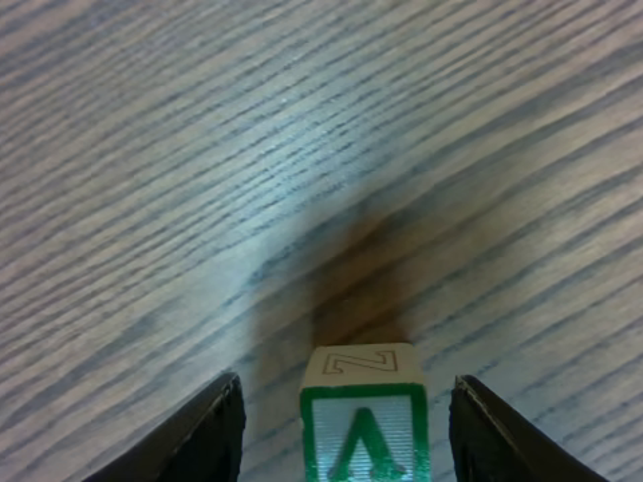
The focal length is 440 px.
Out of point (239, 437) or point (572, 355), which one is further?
point (572, 355)

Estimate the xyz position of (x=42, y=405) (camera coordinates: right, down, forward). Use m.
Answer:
(-0.088, 0.052, 0.141)

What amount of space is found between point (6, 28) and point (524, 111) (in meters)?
0.156

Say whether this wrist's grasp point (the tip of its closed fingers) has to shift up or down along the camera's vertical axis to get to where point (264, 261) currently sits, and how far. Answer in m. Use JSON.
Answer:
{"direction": "up", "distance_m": 0.028}

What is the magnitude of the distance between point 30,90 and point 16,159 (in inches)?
0.85

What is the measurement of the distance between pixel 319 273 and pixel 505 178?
61mm

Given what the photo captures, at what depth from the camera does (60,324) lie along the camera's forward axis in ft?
0.455

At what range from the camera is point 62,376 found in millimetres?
140

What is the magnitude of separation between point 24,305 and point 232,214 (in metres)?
0.072

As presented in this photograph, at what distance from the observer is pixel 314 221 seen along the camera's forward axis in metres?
0.129

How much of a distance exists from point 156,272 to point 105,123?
4.7cm

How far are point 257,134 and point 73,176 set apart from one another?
5.8cm

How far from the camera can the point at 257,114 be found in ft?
0.423

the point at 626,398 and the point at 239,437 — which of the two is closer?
the point at 239,437

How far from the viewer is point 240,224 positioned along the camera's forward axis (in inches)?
5.17

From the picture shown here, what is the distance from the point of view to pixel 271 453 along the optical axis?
135 millimetres

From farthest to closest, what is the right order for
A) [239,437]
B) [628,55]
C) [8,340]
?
1. [8,340]
2. [628,55]
3. [239,437]

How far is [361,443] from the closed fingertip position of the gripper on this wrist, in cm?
1.5

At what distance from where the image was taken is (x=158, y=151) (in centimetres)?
13.2

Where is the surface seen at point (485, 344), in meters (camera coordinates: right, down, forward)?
(0.049, 0.031, 0.127)

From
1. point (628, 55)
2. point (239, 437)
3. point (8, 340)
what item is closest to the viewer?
point (239, 437)

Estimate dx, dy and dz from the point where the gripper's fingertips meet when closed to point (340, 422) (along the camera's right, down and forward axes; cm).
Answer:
(0.0, 0.8, 0.6)

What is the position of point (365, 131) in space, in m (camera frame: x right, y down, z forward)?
(0.013, -0.032, 0.126)

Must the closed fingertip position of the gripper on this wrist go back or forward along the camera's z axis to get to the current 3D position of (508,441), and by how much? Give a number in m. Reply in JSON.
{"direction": "back", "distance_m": 0.032}

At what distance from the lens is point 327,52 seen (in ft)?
0.412

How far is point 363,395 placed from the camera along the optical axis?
10.0cm
